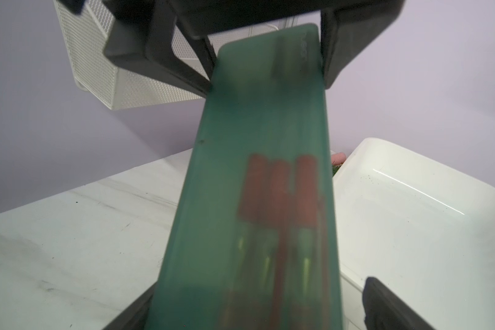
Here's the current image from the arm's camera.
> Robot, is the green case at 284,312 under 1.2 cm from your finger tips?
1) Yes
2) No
2
